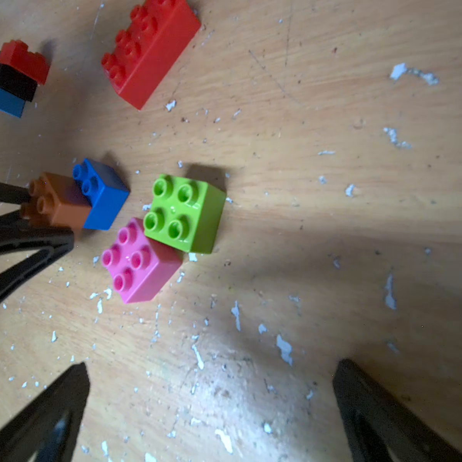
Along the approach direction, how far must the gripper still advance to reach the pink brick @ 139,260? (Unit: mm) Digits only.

49

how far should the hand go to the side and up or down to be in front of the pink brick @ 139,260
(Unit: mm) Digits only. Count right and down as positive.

[-34, -15]

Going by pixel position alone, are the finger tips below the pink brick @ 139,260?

yes

